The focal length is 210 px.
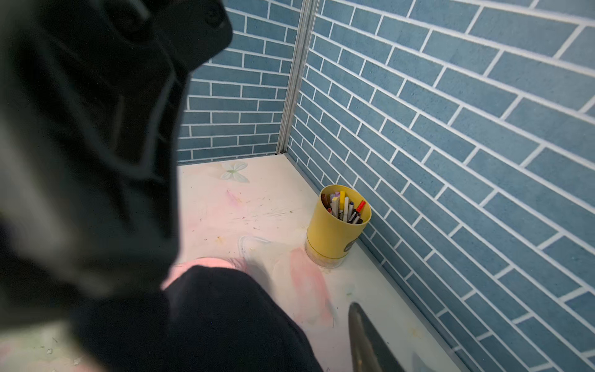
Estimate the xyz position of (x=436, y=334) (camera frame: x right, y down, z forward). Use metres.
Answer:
(0.305, 0.296, 0.469)

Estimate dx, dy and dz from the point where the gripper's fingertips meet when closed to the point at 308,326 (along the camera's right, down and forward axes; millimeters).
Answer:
(14, 190, 308)

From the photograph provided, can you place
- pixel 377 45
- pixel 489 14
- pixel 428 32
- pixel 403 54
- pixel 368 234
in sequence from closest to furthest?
pixel 489 14 → pixel 428 32 → pixel 403 54 → pixel 377 45 → pixel 368 234

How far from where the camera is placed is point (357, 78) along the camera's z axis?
21.26 inches

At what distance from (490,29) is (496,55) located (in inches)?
1.58

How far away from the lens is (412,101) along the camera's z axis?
0.440m

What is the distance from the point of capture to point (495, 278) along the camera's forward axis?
37.7cm

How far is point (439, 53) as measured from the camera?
1.269ft

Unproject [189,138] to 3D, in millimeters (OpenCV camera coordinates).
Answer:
(-356, -161, 668)

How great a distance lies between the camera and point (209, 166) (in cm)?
67.1

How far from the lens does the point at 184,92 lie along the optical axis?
0.077 meters

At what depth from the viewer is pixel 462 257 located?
0.414m

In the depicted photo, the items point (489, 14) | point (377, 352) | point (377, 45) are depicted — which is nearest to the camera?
point (377, 352)

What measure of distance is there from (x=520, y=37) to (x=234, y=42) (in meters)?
0.602

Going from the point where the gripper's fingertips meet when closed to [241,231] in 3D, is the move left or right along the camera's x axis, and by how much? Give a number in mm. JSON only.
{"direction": "left", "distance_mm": 147}

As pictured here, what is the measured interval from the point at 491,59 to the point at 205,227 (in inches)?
24.64

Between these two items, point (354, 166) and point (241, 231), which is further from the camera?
point (354, 166)

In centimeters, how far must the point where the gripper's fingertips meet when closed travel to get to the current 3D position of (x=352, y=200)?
41.7

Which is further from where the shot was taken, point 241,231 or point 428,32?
point 241,231

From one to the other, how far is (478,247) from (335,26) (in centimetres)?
59.3

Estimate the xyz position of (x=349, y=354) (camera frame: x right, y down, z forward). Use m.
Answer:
(0.091, 0.280, 0.389)

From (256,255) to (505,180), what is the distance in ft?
1.600

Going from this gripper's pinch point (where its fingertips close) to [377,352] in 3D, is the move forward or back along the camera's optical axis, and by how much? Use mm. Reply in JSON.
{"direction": "back", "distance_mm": 28}

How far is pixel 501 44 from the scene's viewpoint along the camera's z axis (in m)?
0.321

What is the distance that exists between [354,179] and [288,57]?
430 millimetres

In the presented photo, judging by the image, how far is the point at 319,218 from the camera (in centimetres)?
43.9
